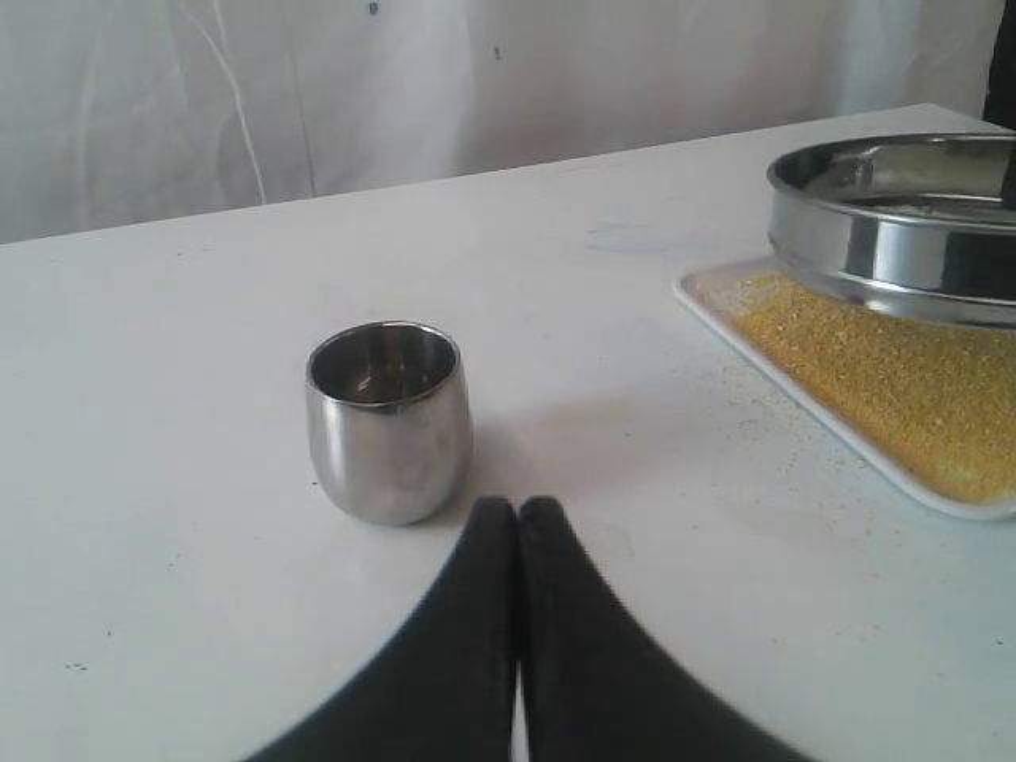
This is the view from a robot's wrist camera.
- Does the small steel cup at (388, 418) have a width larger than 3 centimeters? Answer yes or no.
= Yes
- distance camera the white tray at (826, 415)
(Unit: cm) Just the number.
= 41.5
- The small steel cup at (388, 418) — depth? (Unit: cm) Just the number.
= 31.2
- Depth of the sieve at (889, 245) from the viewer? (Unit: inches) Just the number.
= 12.1
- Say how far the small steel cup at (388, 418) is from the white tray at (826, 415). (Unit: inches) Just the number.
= 9.4
